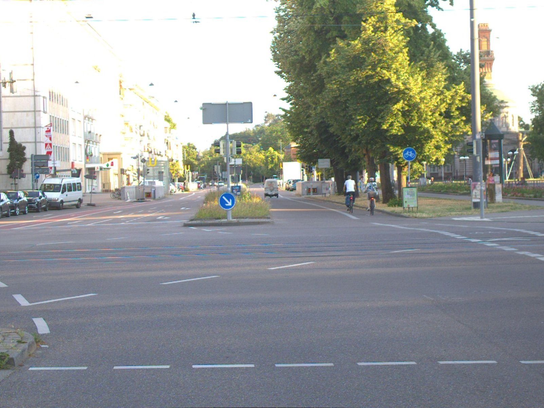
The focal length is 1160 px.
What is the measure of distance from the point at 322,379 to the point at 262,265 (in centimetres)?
1092

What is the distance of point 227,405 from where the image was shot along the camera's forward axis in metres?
8.34

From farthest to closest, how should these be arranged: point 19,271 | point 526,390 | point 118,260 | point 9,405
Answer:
point 118,260
point 19,271
point 526,390
point 9,405

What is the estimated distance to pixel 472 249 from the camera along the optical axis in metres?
23.3

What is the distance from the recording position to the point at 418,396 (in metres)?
8.61

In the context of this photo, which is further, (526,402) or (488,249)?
(488,249)

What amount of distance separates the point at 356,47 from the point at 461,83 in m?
8.81

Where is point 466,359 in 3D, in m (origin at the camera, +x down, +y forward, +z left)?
(1.38, 10.42, -1.73)

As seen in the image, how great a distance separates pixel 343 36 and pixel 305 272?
5104cm

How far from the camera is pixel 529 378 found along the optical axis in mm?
9360

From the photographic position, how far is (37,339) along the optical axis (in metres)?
11.0

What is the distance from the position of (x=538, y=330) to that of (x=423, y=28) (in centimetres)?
5735

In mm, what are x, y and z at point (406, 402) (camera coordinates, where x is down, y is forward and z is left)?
(1424, 8443, -975)

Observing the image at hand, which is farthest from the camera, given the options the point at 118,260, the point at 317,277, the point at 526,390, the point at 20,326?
the point at 118,260

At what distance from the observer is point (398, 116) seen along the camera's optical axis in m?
57.6

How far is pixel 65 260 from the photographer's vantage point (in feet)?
75.5

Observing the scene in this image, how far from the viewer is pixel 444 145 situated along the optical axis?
59.7 metres

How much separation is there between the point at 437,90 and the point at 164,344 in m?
48.2

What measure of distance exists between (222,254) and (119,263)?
295cm

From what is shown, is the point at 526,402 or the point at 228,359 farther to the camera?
the point at 228,359

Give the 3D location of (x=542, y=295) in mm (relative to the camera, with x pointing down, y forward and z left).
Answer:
(1221, 15687, -3633)

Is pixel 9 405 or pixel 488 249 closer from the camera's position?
pixel 9 405

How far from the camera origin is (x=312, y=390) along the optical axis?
29.2 ft
